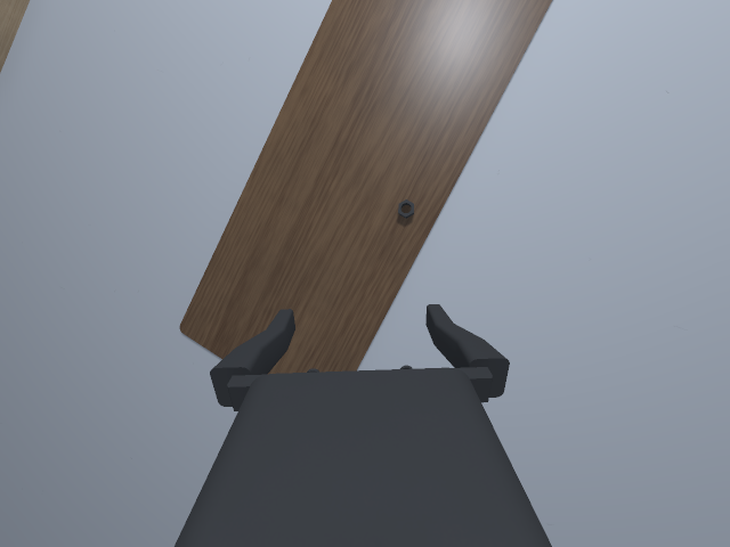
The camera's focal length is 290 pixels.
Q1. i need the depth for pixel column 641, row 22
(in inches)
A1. 10.7in

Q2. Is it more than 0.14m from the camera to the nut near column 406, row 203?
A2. yes

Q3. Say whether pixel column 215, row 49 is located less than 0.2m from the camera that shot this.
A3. no

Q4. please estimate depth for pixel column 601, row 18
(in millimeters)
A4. 279mm

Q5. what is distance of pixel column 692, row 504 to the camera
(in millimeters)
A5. 261mm

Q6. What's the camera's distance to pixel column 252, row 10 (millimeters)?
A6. 348mm

